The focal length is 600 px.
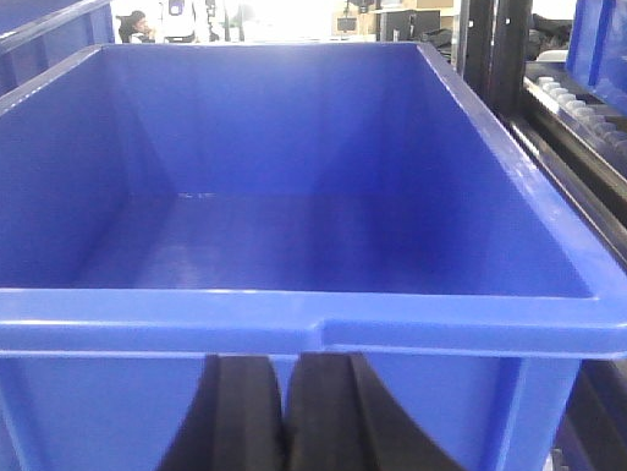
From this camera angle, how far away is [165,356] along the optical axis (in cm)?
21.5

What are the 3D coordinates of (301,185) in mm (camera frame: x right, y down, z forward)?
(-14, -56, 672)

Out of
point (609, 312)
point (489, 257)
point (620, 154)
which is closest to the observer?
point (609, 312)

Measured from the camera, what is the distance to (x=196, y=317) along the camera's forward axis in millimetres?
212

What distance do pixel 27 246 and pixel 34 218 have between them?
2.4cm

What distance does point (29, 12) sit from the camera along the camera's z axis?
39.18 inches

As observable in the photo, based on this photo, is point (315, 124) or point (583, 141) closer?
point (315, 124)

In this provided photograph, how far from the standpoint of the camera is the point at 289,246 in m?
0.577

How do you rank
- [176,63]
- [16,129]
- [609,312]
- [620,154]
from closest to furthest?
1. [609,312]
2. [16,129]
3. [176,63]
4. [620,154]

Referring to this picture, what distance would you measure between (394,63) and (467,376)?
1.481 ft

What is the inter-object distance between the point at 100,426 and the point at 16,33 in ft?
1.942

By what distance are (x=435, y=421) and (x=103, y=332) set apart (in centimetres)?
13.3

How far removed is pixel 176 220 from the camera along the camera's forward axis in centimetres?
62.1

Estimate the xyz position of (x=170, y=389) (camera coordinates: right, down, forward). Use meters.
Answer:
(-0.056, 0.061, 0.237)

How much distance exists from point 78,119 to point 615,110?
2.485 ft

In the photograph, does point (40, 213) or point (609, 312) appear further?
point (40, 213)

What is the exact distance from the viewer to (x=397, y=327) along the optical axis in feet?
0.694

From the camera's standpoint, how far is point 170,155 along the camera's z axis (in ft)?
2.153

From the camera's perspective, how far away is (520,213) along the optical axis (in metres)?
0.300

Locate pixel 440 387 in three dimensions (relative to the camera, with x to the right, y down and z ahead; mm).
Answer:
(48, 57, 233)

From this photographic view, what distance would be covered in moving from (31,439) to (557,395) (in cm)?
21.3

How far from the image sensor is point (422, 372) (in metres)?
0.229

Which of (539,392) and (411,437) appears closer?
(411,437)
